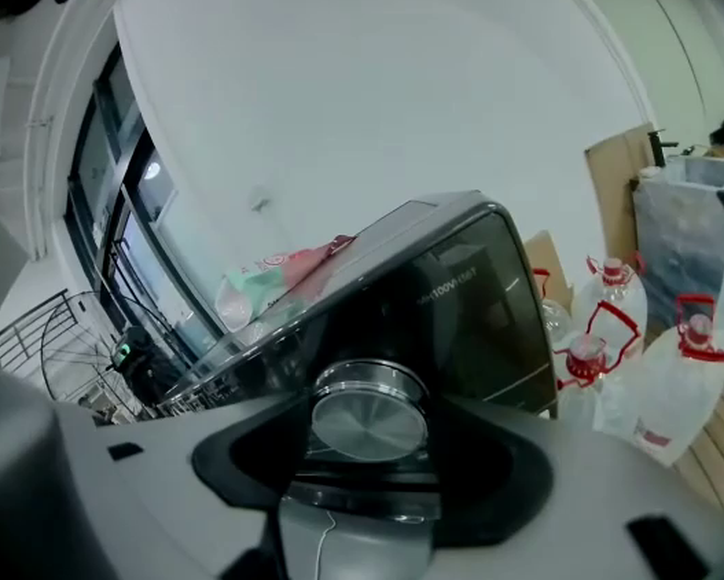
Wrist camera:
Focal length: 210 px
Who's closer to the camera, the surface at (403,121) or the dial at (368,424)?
the dial at (368,424)
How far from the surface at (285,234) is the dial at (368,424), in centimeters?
91.9 centimeters
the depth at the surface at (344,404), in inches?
3.3 inches
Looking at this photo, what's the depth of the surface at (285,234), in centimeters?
87.9 centimeters
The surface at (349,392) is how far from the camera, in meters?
0.082 meters
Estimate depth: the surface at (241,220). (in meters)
0.880 meters
